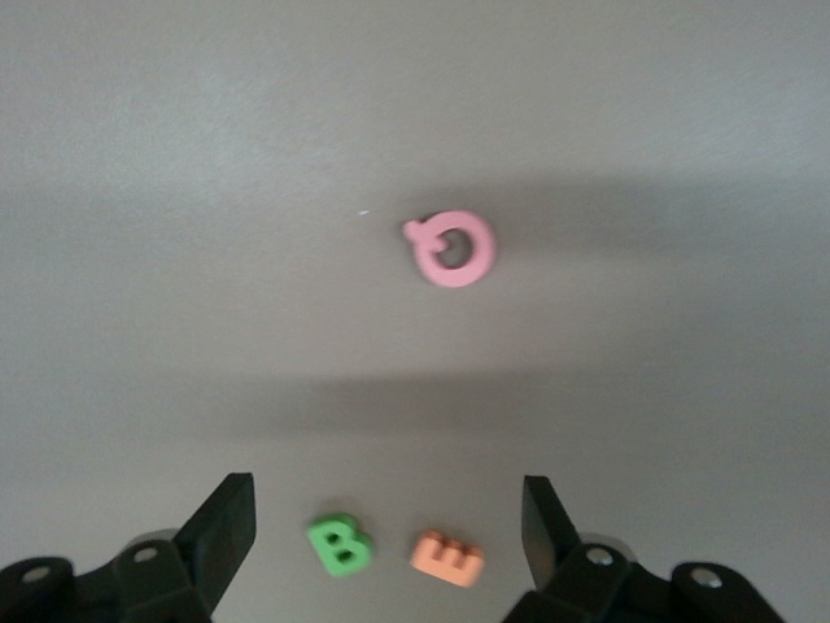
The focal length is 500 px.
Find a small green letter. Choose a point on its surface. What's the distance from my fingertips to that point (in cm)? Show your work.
Where the fingertips would meet: at (387, 507), depth: about 16.4 cm
Small green letter: at (344, 548), depth: about 25.8 cm
Forward = object depth - fingertip depth = 25.8 - 16.4 = 9.4 cm
Right of the fingertips: about -2.8 cm
Down from the fingertips: about 5.7 cm
Straight-line distance = sqrt(forward^2 + right^2 + down^2) = sqrt(9.4^2 + (-2.8)^2 + 5.7^2) = 11.3 cm
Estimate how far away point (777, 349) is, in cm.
23.0
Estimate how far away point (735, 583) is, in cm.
9.7
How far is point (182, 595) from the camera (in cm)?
8.7
